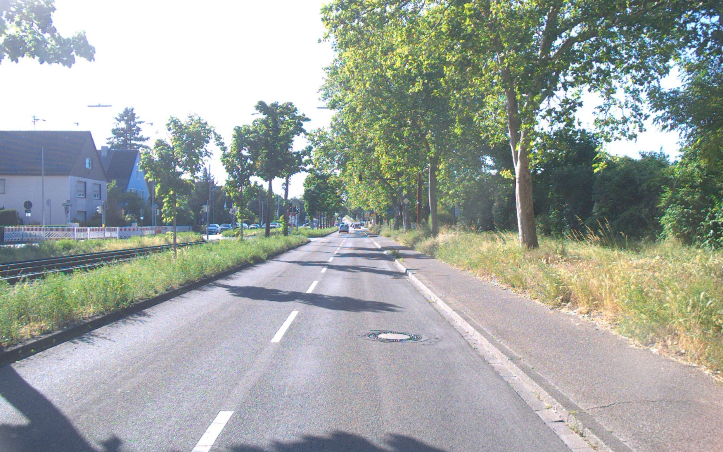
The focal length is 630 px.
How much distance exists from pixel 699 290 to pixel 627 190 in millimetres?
16980

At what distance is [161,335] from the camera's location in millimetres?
8503

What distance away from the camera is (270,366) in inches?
266

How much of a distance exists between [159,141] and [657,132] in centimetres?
1363

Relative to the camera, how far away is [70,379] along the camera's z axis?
6109 millimetres

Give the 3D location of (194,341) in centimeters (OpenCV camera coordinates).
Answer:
(-216, 142, 812)

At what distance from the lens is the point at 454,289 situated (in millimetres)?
14232

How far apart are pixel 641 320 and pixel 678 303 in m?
0.87

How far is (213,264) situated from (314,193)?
60611mm

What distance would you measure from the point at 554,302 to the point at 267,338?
528 centimetres

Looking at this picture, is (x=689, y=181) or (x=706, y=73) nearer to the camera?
(x=706, y=73)

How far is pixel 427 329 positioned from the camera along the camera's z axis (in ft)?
31.4

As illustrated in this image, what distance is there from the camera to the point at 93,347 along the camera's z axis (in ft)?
25.1

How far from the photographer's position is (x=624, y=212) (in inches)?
988

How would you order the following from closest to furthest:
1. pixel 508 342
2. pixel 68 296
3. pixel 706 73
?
1. pixel 508 342
2. pixel 68 296
3. pixel 706 73

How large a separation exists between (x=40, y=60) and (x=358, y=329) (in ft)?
21.4

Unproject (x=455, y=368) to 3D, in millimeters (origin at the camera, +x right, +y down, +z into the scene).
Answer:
(1033, 1489, 6852)

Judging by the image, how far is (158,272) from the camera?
14545 millimetres

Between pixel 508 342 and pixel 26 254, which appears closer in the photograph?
pixel 508 342

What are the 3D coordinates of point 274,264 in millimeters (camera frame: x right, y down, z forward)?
(-3309, 1377, 23826)

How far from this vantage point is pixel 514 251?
1597 centimetres

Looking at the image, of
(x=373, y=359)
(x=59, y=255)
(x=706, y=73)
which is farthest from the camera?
(x=59, y=255)

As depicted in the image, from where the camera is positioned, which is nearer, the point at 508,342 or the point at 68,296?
the point at 508,342
